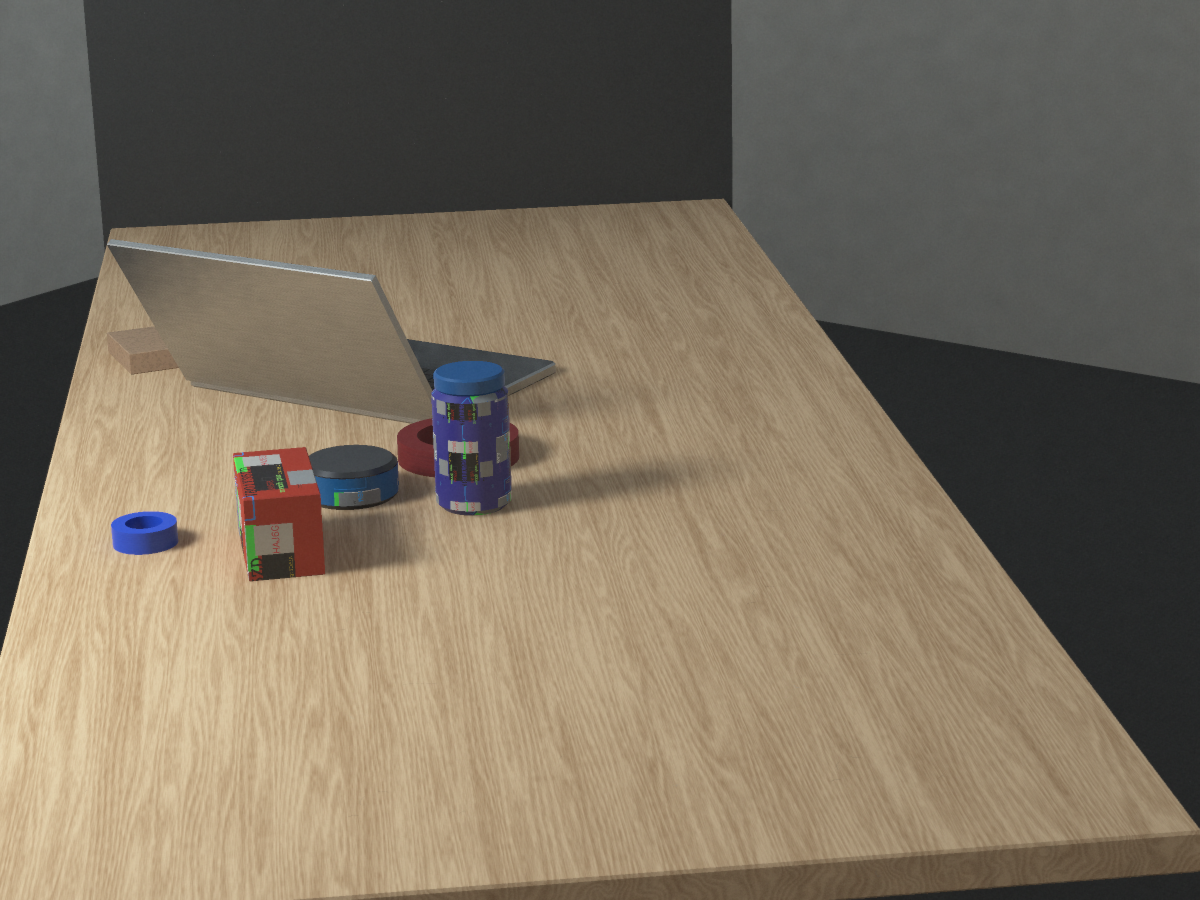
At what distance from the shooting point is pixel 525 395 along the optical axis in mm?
2561

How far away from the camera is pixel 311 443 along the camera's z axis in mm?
2430

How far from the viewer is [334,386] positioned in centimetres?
249.4

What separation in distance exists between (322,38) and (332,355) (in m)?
0.906

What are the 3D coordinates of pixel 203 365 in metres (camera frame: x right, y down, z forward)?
(-0.399, -0.085, 2.575)

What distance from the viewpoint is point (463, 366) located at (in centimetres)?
222.8

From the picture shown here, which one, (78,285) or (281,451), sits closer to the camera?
(281,451)

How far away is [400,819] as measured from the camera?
1678 millimetres

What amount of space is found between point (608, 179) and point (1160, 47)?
2.392m

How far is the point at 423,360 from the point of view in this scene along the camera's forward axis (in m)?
2.644

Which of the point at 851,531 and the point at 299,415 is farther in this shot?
the point at 299,415

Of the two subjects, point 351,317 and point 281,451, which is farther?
point 351,317

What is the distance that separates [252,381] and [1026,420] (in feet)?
9.904

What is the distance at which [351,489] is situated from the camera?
7.350ft

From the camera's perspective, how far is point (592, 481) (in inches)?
90.89

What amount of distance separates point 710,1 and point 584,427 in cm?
101.0

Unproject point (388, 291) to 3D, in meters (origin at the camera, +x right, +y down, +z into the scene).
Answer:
(-0.244, -0.183, 2.958)
